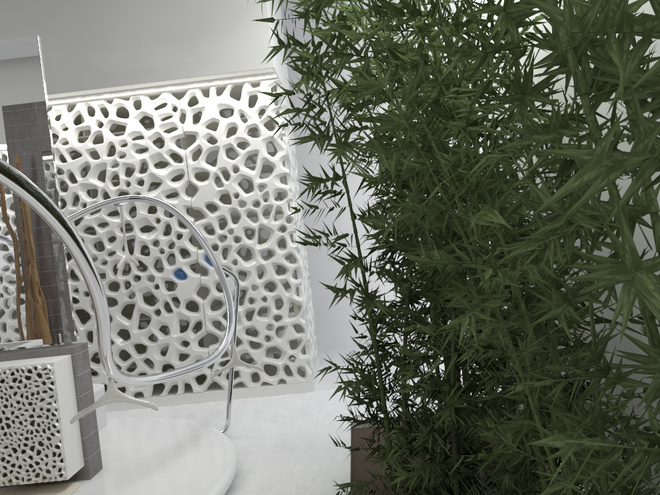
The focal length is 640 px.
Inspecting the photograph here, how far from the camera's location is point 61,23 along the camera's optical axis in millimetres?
5974

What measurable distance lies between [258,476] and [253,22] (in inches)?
156

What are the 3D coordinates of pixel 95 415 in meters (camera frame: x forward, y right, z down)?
(4.23, -1.55, 1.11)

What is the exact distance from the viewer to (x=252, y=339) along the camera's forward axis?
6384 mm

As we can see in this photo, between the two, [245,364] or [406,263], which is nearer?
[406,263]

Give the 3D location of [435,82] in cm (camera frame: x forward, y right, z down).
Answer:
(224, 36, -57)

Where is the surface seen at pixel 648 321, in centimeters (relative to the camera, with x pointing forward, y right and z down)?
(120, 59, 14)

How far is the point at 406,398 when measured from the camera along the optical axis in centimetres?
406

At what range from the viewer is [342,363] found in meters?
7.61

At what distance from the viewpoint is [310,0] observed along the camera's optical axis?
7.70ft

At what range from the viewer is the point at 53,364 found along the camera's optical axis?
380cm

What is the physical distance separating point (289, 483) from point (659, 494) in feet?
9.38

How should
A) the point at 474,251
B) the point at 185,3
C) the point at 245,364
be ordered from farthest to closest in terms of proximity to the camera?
the point at 185,3 → the point at 245,364 → the point at 474,251

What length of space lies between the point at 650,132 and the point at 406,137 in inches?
27.2

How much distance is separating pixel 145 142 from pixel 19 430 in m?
3.35

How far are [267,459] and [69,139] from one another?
384 cm

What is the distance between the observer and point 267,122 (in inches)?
271

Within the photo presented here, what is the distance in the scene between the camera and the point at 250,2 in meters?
5.91

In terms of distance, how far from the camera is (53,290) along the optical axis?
164 inches

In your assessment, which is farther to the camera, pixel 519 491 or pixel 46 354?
pixel 46 354

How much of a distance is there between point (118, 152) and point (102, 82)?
72 cm

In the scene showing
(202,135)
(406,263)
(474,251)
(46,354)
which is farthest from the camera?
(202,135)

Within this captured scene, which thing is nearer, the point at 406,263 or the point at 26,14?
the point at 406,263
